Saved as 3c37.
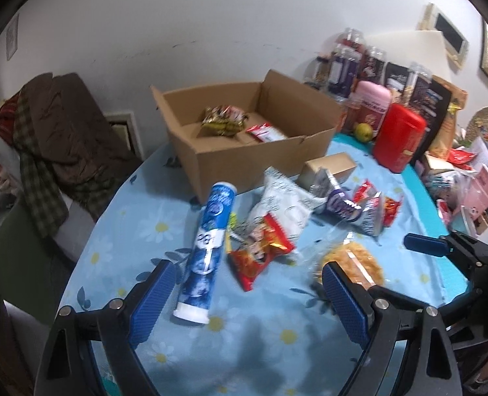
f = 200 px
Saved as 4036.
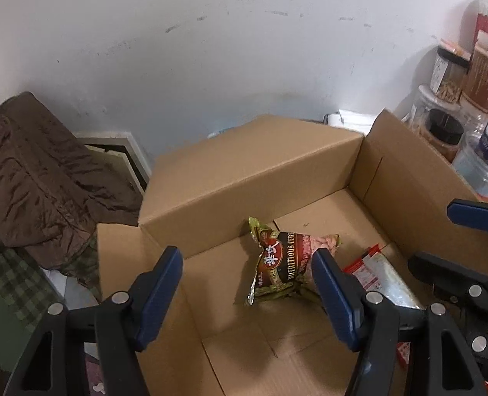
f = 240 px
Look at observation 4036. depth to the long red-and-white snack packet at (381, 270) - 20.2 cm
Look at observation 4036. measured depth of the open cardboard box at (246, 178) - 19.7 cm
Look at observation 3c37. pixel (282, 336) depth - 15.6 cm
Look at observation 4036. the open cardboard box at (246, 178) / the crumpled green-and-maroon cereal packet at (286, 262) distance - 7.7 cm
